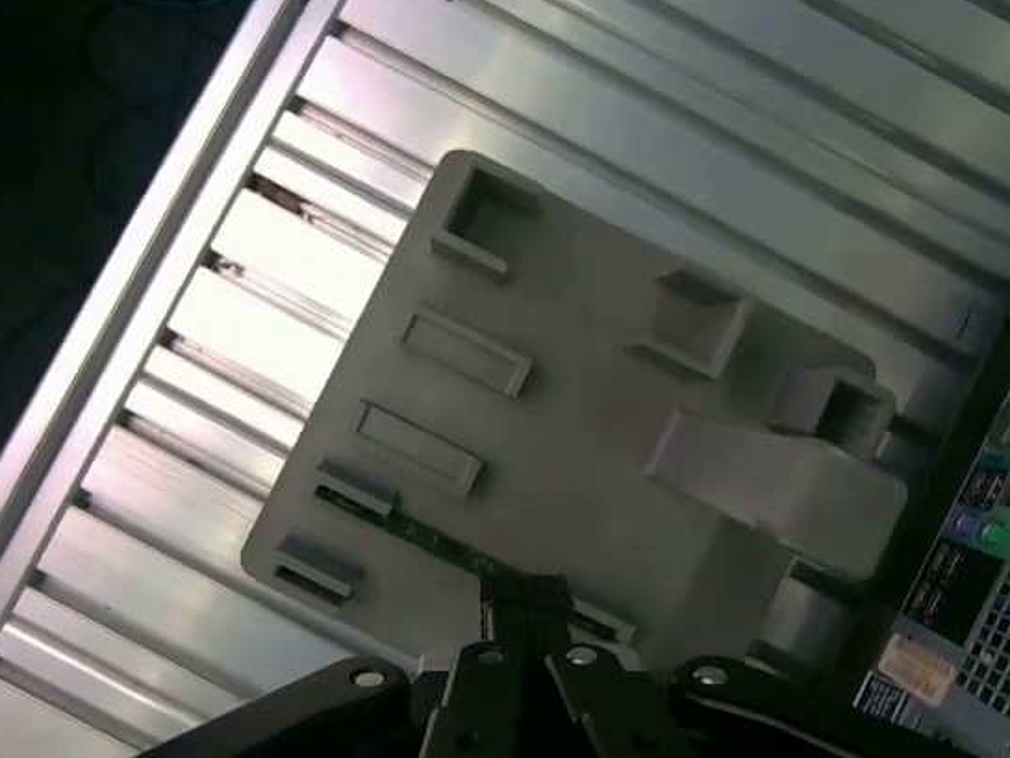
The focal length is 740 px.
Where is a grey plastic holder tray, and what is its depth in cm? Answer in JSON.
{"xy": [529, 345], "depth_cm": 31.9}
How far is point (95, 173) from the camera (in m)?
1.161
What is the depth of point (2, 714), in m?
0.314
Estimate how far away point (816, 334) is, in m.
0.325
